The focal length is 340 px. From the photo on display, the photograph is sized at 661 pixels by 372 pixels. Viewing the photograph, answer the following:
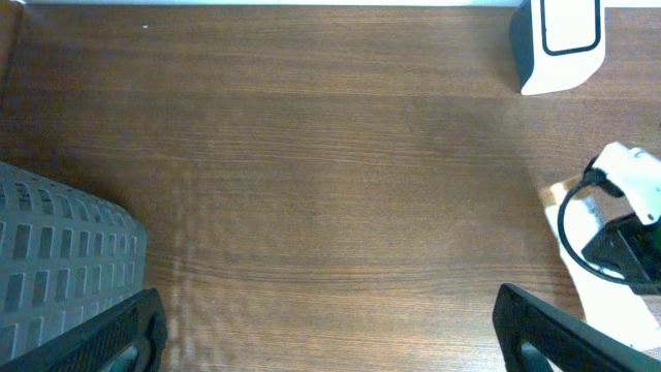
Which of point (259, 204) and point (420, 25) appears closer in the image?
point (259, 204)

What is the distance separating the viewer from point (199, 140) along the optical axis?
48.5 cm

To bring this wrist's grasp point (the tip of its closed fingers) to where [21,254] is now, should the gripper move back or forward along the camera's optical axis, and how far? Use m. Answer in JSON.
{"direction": "forward", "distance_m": 0.154}

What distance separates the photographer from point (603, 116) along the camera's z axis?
0.471 meters

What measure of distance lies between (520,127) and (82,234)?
54.5cm

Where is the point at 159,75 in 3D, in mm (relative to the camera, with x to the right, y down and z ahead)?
(-262, -168, 507)

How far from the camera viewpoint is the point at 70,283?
305 millimetres

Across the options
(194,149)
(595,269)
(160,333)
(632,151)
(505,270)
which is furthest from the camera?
(194,149)

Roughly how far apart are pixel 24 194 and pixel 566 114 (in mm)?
622

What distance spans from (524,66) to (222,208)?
46.0 centimetres

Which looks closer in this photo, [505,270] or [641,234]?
[641,234]

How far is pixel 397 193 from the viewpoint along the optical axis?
461 millimetres

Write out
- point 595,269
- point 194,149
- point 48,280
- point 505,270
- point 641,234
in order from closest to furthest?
point 48,280
point 641,234
point 595,269
point 505,270
point 194,149

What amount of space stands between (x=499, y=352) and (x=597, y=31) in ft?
1.384

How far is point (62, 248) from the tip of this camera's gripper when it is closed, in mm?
310

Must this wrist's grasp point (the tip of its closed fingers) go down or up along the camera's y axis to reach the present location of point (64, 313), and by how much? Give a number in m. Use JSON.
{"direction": "down", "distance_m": 0.080}

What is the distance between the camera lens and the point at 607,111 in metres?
0.472

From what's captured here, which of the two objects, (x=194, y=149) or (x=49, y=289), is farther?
(x=194, y=149)

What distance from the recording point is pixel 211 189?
47.1 centimetres

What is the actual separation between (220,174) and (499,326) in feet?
1.439

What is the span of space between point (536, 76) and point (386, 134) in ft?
0.682

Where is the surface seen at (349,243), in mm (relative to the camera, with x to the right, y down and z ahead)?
(24, 76, 450)

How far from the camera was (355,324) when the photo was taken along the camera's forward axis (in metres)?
0.431

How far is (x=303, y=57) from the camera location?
1.652 feet

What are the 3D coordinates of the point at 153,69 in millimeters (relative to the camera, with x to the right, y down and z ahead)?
(-273, -179, 509)

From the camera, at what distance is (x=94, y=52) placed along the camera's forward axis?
51.8cm

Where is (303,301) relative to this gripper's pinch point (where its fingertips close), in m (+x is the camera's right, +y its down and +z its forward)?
(-0.036, 0.116, 0.344)
